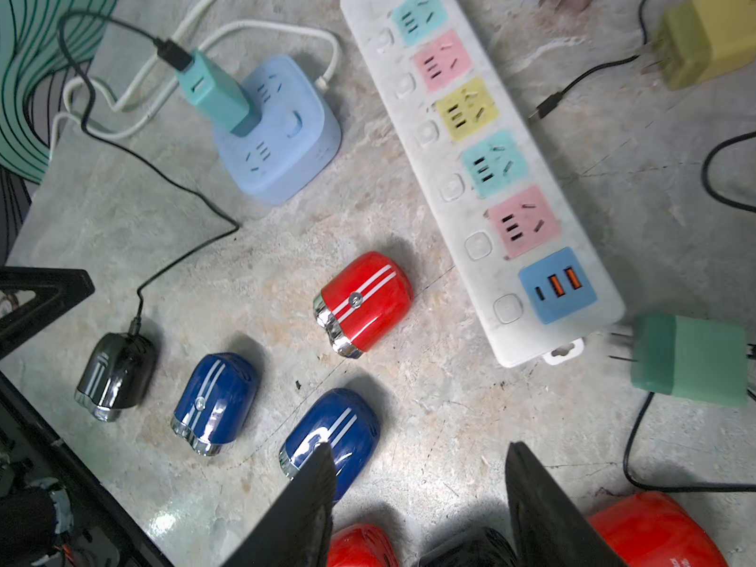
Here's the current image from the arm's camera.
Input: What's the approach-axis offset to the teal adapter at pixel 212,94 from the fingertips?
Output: 0.196 m
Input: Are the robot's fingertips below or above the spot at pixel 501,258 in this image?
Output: below
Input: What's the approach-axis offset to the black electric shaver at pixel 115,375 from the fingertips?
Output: 0.156 m
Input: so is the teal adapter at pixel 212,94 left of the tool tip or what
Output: yes
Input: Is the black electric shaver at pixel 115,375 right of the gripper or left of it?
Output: left
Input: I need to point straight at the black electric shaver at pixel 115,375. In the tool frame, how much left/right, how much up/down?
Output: left by 0.272 m, then down by 0.111 m
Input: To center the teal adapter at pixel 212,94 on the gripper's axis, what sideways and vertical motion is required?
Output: left by 0.147 m, then up by 0.097 m
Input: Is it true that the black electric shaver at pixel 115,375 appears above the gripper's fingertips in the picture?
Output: yes
